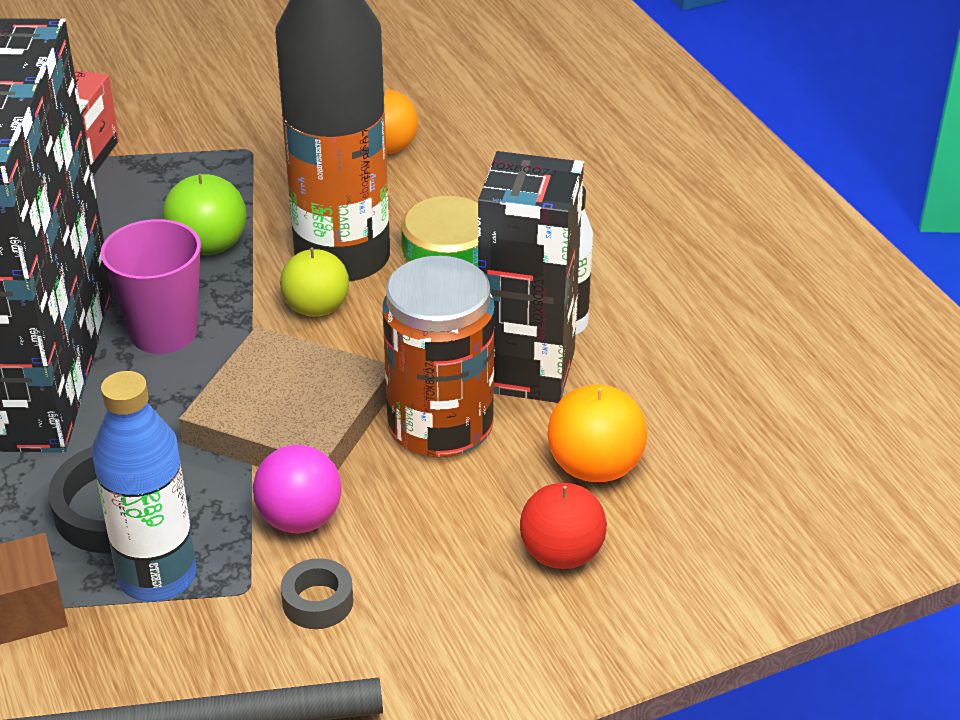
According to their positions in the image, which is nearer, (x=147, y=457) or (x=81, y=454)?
(x=147, y=457)

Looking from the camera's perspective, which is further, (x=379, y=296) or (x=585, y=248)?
(x=379, y=296)

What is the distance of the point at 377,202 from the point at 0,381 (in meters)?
0.37

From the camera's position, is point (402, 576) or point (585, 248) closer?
point (402, 576)

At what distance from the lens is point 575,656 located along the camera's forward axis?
48.05 inches

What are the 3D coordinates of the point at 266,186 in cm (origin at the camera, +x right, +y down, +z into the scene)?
(-20.6, -16.8, 166.3)

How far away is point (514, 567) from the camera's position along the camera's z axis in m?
1.28

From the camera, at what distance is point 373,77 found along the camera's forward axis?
1.44 meters

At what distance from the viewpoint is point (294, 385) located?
55.03 inches

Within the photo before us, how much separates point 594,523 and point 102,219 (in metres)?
0.62

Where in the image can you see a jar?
(439, 356)

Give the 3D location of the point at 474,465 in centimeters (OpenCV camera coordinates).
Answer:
(-0.4, 8.4, 136.8)

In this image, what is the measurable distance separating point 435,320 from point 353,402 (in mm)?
138

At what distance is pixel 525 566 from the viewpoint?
50.63 inches

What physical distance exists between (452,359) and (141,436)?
0.833ft

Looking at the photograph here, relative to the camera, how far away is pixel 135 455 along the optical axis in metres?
1.17

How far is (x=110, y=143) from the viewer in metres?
1.70

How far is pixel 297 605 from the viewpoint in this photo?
1231 millimetres
